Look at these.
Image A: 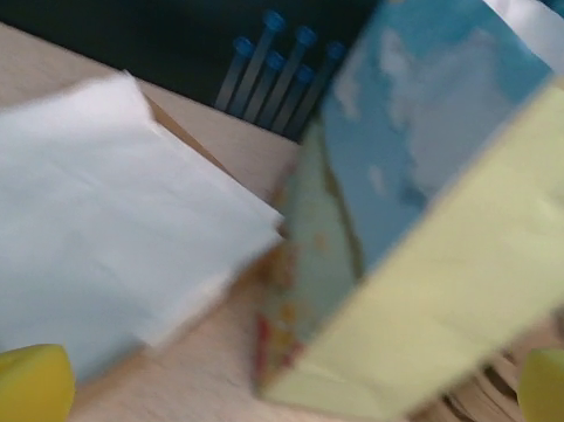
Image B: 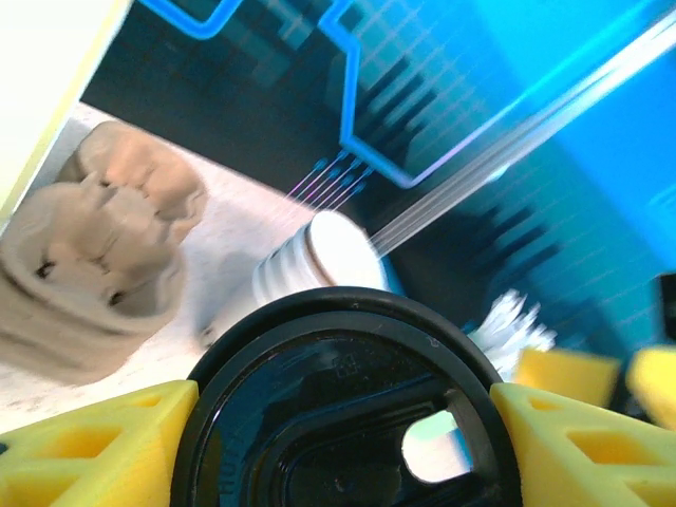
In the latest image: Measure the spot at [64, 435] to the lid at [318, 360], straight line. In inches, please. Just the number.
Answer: 1.9
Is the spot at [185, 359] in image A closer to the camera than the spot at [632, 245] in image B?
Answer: Yes
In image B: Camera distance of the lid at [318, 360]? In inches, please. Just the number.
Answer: 3.6
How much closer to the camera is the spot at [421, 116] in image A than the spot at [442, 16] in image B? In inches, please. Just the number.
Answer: 12.6
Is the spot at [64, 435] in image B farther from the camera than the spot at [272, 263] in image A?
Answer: No
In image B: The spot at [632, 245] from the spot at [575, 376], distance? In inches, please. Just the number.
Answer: 22.0
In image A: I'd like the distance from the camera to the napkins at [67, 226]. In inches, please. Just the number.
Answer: 11.7
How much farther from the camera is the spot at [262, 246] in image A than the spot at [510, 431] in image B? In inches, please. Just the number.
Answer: 10.4
